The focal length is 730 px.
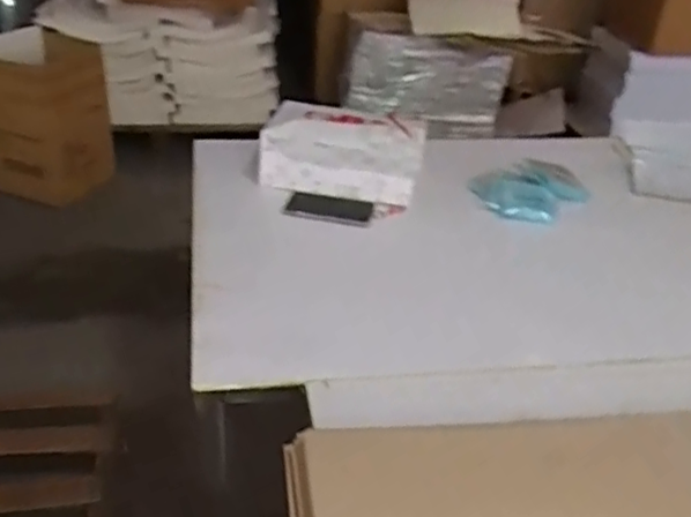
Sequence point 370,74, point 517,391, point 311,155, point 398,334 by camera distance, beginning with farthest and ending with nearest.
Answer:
point 370,74
point 398,334
point 311,155
point 517,391

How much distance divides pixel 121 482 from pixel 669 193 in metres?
1.396

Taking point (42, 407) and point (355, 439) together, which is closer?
point (355, 439)

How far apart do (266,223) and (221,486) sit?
808 millimetres

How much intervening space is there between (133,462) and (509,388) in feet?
3.561

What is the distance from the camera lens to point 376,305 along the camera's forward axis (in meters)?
1.465

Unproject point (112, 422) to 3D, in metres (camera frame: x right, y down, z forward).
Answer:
(-0.563, 0.398, 1.773)

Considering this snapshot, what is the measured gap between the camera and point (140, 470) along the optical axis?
174.4 cm

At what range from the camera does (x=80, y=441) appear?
1734mm

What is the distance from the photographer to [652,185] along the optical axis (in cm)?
155.1

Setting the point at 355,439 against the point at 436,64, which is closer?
the point at 355,439

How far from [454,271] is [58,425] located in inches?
41.21

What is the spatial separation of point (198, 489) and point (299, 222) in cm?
82.8

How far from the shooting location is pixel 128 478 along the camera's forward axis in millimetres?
1740

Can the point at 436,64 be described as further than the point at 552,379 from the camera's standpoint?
Yes

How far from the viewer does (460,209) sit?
140.1 centimetres

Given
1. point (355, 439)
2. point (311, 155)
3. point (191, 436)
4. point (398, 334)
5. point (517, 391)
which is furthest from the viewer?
point (191, 436)

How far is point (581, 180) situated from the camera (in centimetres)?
154.0

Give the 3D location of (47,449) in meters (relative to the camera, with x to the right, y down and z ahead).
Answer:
(-0.695, 0.447, 1.713)

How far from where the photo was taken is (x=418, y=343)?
1506 mm

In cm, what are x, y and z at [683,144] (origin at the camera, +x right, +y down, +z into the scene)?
(79.9, -26.9, 173.5)

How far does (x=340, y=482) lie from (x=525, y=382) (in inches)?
11.50

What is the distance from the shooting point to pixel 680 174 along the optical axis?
1.566m
